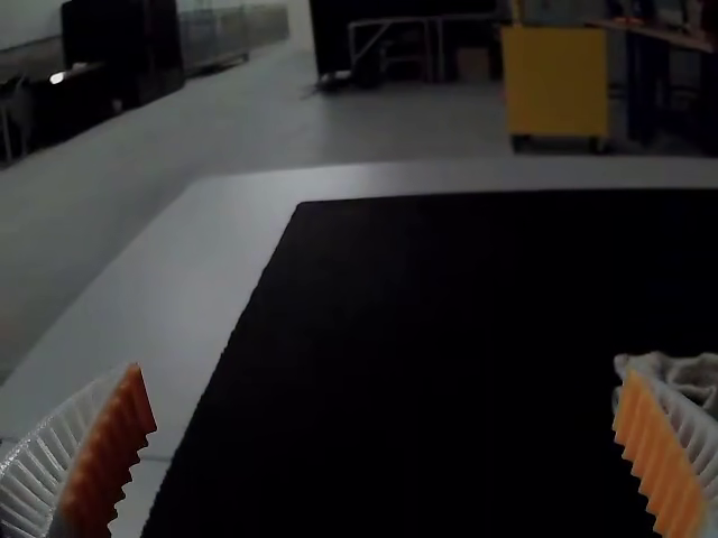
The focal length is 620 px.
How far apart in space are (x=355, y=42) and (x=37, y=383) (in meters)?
6.631

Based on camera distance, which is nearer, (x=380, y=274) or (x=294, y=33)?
(x=380, y=274)

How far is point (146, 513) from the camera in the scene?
358mm

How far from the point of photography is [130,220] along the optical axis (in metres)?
3.505

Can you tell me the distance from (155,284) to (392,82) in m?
6.418

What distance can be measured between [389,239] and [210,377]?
12.17 inches

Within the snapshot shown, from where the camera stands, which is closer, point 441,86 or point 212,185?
point 212,185

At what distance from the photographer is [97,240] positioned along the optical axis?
3.255 metres

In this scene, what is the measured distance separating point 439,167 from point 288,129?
14.097 ft

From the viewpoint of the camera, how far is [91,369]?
1.746 ft

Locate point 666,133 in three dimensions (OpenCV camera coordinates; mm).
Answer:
(2248, -1175, 4382)

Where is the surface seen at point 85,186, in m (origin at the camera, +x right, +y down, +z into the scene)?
(-2.388, -0.742, 4.327)

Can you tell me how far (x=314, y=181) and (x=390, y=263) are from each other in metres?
0.408

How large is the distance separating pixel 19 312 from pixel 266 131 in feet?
10.009

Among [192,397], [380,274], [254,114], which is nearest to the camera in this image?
[192,397]

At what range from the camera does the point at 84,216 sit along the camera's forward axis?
12.118ft

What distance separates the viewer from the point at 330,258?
27.87 inches

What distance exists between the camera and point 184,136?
538.9 cm

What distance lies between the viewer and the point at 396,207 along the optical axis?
2.778ft

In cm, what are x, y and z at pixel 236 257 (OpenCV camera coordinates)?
(-18.8, -2.8, 75.3)

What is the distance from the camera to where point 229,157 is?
450.0cm

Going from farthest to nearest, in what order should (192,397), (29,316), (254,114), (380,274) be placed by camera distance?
(254,114) > (29,316) > (380,274) > (192,397)

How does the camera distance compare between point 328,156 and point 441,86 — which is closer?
point 328,156
